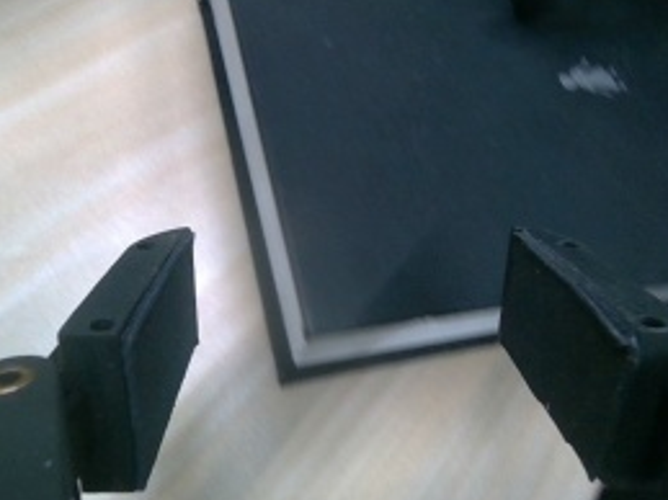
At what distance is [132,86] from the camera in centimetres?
17.2

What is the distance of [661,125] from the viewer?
0.164 meters

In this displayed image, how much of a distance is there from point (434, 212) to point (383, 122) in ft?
0.089

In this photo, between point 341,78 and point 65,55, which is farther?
point 65,55

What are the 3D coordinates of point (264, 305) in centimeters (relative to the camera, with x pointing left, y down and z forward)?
(1.8, 1.4, 14.7)

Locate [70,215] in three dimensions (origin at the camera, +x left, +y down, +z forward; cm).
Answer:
(7.1, -0.9, 14.5)

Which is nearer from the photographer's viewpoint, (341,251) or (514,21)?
(341,251)

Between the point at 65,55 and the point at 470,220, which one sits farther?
the point at 65,55

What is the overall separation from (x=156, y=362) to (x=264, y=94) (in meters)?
0.079

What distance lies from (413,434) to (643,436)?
8.0 cm

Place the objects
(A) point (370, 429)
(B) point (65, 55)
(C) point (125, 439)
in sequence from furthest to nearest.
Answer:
1. (B) point (65, 55)
2. (A) point (370, 429)
3. (C) point (125, 439)

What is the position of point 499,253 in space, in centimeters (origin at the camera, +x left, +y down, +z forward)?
(-3.5, 0.1, 12.2)

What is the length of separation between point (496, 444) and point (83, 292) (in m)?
0.111

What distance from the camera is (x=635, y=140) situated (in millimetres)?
157

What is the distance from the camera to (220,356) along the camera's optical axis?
0.451 ft

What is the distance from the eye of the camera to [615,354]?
0.066m

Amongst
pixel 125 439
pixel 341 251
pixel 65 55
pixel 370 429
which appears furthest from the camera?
pixel 65 55

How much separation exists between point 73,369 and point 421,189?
0.291ft

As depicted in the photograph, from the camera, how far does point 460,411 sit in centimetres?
14.8

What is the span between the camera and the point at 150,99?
17.2 centimetres

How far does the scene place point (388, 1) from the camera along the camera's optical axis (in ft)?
0.533

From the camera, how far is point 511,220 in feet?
0.409
